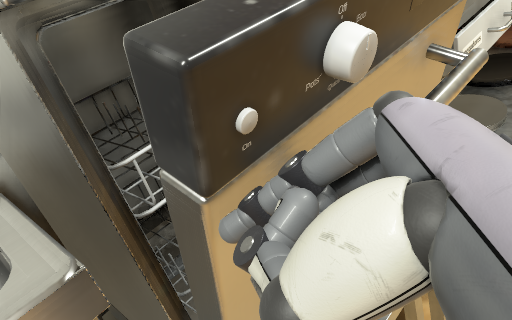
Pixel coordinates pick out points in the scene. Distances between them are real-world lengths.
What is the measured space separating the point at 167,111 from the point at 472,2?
788 mm

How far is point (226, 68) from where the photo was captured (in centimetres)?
20.7

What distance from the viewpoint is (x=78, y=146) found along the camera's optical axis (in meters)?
0.41

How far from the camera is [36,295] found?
298mm

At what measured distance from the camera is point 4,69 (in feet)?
1.33

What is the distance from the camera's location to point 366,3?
29.3 cm

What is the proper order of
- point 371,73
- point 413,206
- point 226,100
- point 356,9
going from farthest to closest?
point 371,73, point 356,9, point 226,100, point 413,206

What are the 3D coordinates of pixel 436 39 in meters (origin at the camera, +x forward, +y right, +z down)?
(0.476, 0.215, -0.144)

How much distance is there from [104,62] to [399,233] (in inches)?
35.57

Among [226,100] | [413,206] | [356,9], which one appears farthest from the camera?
[356,9]

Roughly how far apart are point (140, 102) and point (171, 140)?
29 mm

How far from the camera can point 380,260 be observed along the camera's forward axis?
76mm

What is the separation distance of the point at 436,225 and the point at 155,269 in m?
0.47

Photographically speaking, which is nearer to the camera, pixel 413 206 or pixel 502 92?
pixel 413 206

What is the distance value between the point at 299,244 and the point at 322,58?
8.36 inches

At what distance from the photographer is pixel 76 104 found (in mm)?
831

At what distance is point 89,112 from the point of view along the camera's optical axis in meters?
0.87

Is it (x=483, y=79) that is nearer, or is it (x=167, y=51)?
(x=167, y=51)

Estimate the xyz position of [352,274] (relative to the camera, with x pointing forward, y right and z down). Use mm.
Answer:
(79, 19, 23)

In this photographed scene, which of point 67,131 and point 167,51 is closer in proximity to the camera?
point 167,51

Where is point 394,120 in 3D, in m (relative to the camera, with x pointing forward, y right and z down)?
(0.101, 0.035, -0.010)

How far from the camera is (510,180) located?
0.07m

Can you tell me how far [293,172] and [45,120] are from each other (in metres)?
0.35
